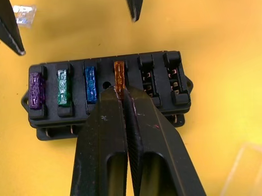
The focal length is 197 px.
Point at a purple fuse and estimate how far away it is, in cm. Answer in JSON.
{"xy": [35, 90], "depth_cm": 11.5}
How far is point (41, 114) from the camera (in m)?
0.113
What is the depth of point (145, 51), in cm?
14.4
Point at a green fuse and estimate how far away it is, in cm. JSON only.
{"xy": [63, 88], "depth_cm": 11.5}
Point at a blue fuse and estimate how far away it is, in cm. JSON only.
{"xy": [89, 84], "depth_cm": 11.8}
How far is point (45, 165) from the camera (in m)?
0.124
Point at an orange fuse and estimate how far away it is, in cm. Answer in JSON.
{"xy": [119, 72], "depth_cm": 11.1}
